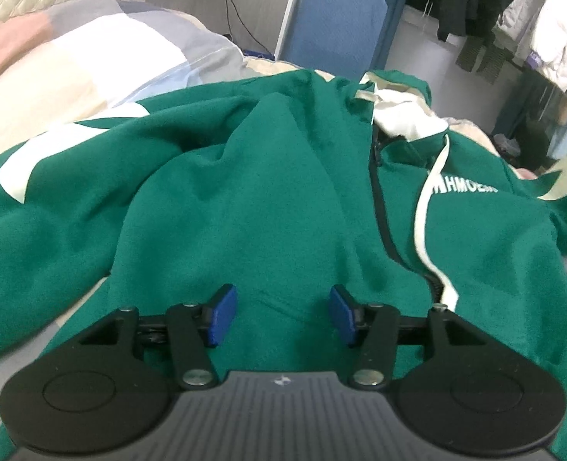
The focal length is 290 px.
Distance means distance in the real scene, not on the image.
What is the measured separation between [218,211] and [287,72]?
32.2cm

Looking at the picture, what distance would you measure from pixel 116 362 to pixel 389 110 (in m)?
0.452

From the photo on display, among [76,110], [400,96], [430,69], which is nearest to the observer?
[76,110]

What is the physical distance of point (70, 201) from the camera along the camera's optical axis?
15.8 centimetres

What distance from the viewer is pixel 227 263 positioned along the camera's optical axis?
0.541 ft

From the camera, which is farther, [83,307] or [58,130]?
[58,130]

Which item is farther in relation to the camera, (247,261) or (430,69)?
(430,69)

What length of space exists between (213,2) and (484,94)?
210.0 cm

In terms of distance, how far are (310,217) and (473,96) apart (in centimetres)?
245.0

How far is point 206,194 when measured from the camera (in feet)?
0.671

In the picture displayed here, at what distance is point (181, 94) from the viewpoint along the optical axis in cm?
32.5

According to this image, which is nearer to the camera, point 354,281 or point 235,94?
point 354,281

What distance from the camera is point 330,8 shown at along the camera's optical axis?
38.23 inches

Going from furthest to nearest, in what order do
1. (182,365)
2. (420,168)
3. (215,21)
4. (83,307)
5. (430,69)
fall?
(430,69)
(215,21)
(420,168)
(83,307)
(182,365)

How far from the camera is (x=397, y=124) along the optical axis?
0.381 metres

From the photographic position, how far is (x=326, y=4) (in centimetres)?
96.5

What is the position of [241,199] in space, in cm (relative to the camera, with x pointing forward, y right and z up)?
(19.0, -2.8, 2.0)

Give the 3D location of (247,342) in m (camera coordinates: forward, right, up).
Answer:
(0.140, -0.019, -0.057)

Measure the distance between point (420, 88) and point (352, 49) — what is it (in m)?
0.807

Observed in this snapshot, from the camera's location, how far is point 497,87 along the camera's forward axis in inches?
65.38

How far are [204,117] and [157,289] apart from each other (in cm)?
16.7

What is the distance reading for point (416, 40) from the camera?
163.9 cm

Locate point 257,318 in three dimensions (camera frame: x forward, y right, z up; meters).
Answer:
(0.150, -0.014, -0.047)
